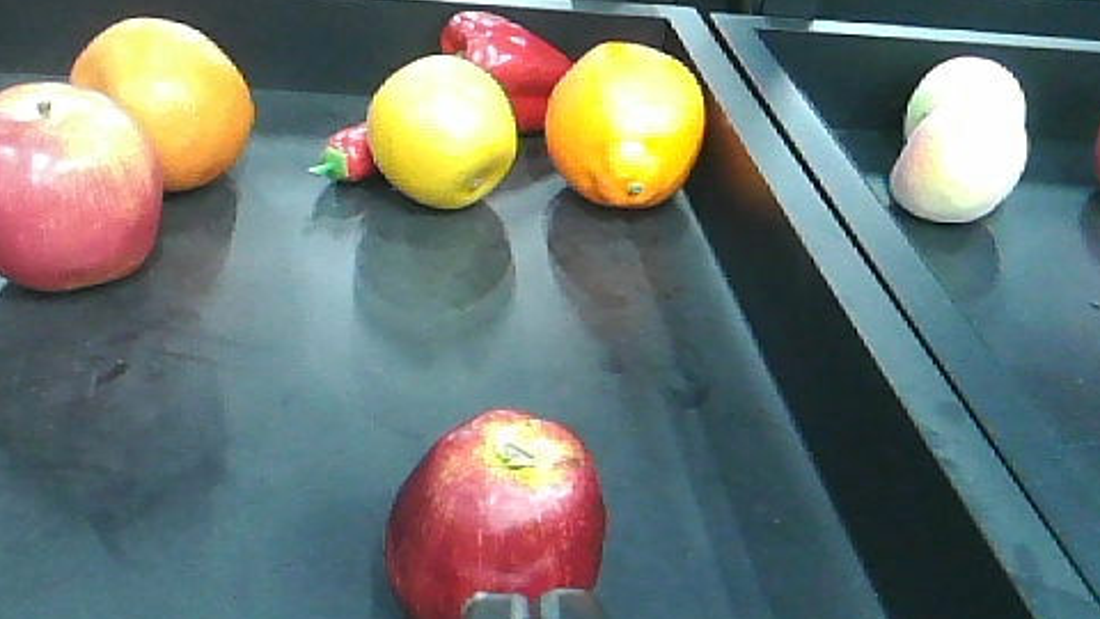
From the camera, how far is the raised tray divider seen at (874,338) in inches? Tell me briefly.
Estimated at 18.6 inches.

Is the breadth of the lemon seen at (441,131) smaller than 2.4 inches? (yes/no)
no

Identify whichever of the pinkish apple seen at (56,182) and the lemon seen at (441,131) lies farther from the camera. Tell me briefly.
The lemon, I'd say.

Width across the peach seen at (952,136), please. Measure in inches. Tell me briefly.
Around 2.7 inches, I'd say.

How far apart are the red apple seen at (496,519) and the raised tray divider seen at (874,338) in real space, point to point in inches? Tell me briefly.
My estimate is 7.9 inches.

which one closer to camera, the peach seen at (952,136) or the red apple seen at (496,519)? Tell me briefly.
The red apple, I think.

